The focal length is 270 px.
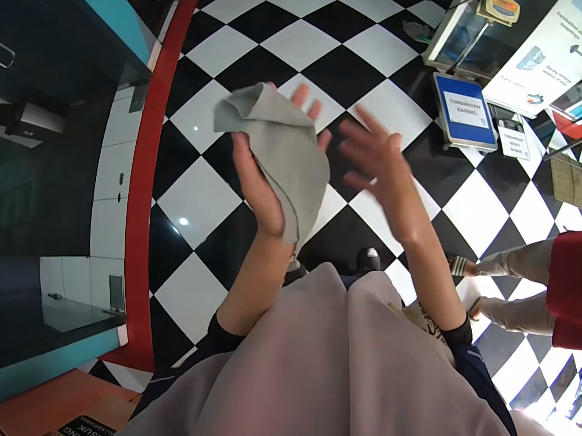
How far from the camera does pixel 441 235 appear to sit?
1.38 m

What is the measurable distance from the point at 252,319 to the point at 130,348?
5.237 ft

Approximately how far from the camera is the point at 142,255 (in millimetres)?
1466

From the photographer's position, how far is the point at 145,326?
140.8 centimetres

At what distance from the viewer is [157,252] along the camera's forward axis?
1449 millimetres

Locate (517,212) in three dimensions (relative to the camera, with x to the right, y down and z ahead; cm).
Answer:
(147.4, -7.5, 130.5)

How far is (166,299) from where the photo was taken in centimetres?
135.2

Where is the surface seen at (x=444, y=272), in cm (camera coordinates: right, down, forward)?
(17.4, 5.9, 26.7)

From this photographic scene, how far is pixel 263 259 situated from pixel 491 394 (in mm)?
301

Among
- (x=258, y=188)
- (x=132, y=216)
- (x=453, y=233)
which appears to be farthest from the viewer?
(x=132, y=216)

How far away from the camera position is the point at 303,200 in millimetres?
256

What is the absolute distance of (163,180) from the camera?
1.50 meters

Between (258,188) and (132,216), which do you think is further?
(132,216)

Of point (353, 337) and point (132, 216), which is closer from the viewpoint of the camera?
point (353, 337)

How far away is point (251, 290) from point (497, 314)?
3.999ft

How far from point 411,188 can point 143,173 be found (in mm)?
1668

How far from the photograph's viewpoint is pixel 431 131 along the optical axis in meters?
1.49

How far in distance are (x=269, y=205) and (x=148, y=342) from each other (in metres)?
1.67

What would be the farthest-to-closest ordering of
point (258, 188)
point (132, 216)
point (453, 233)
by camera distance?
point (132, 216) → point (453, 233) → point (258, 188)

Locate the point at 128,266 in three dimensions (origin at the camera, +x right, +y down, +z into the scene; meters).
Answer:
(-1.025, 0.288, 1.470)

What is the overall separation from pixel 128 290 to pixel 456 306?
1732 mm

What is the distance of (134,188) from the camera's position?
1510 mm
